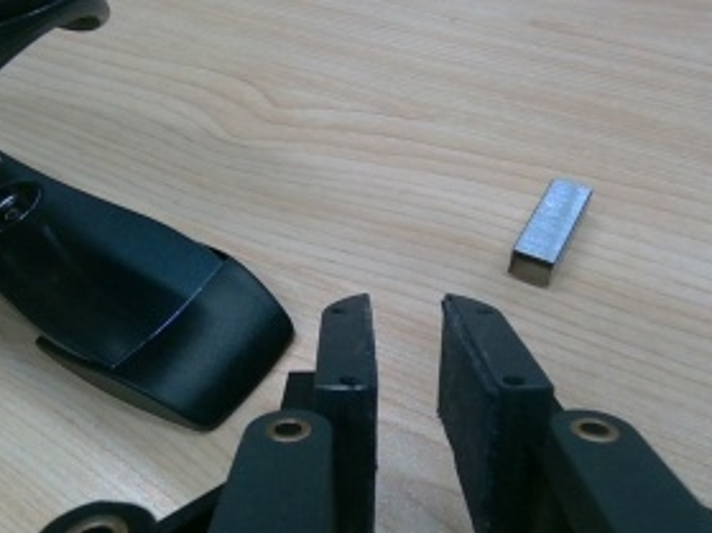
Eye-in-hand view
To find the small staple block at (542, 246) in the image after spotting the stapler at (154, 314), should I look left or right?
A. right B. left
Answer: A
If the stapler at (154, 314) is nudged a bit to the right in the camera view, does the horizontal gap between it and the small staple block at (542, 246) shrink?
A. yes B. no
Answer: A
